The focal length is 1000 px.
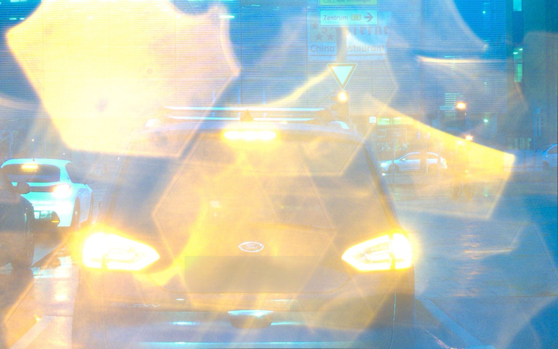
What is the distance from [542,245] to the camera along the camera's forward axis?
15123mm

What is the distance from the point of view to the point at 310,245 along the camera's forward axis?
186 inches

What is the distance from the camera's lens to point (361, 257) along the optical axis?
4.78 m

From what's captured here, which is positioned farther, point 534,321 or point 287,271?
point 534,321

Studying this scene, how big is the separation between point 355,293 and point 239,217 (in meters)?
0.66

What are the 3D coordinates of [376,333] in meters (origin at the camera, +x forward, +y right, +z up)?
(4.77, 0.48, -0.77)

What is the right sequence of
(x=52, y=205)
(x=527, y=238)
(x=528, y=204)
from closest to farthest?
(x=527, y=238) < (x=52, y=205) < (x=528, y=204)

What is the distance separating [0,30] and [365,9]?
966 centimetres

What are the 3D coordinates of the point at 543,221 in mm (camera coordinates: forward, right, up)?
(19391, 5180, -970)

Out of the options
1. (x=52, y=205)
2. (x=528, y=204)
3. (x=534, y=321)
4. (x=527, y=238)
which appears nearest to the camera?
(x=534, y=321)

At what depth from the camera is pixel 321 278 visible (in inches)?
185

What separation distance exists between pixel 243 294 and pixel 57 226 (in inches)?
539

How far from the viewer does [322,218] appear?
4.73m

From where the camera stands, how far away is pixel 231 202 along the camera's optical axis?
15.4ft

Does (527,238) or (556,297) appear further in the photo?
(527,238)

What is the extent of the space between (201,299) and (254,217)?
456mm

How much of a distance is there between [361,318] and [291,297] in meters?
0.35

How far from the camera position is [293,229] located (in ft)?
15.5

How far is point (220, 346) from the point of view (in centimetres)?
469

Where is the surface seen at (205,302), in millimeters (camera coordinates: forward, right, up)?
(4640, -335, -607)

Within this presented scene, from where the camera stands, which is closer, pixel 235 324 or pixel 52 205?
pixel 235 324

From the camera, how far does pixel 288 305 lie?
185 inches

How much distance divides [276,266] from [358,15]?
2290 cm
